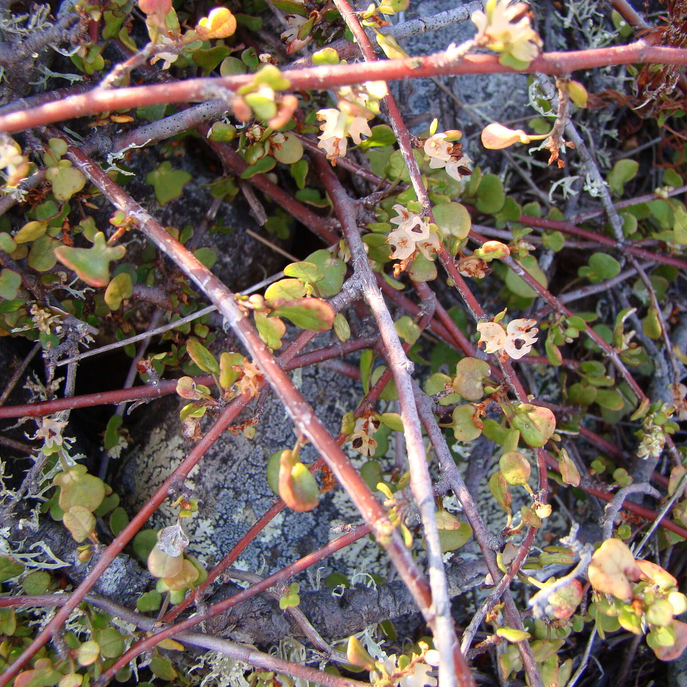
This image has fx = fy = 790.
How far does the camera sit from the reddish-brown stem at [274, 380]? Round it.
4 inches.
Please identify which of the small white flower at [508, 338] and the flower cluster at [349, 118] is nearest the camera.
The flower cluster.
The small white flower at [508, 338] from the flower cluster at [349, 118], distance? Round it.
2 inches.
